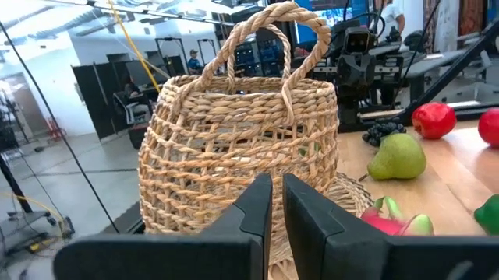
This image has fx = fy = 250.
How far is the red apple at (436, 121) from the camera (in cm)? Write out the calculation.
True span ~ 7.8 cm
Opposite edges: (420, 105), (447, 132)
Span in pixels = sqrt((447 - 420)**2 + (132 - 105)**2) = 38 px
Distance from the camera = focal length * true span / span in pixels = 250 * 7.8 / 38 = 51.3 cm
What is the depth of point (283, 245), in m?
0.306
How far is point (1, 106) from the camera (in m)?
3.916
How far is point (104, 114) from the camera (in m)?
4.729
